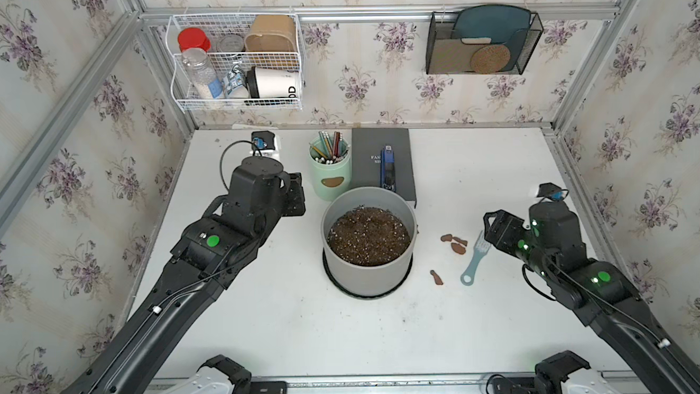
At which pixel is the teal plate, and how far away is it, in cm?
(505, 25), 95.0 cm
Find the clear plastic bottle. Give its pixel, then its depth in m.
(200, 78), 0.922 m
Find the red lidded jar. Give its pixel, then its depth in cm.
(191, 37), 93.2 cm
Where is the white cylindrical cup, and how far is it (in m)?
(261, 83), 0.942 m
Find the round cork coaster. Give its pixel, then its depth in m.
(487, 60), 0.992 m
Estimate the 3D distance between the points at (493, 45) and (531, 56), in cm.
11.0
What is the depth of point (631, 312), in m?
0.50
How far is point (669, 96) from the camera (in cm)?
86.5
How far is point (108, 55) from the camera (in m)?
0.82
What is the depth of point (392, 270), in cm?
74.5
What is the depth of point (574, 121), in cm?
121.8
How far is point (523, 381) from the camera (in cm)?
76.5
